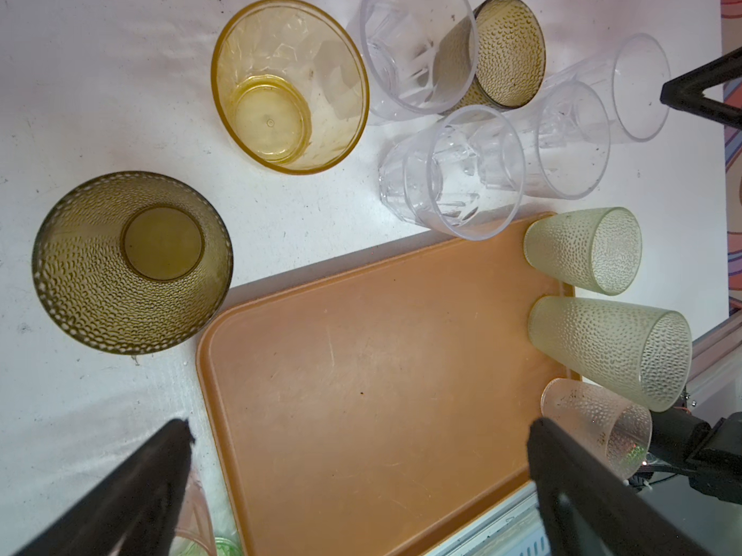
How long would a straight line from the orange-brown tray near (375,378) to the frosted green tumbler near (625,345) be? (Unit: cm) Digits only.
20.7
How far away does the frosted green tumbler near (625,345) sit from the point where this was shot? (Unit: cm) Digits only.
29.4
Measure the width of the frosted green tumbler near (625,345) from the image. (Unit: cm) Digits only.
7.1
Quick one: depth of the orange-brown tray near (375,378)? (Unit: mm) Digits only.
316
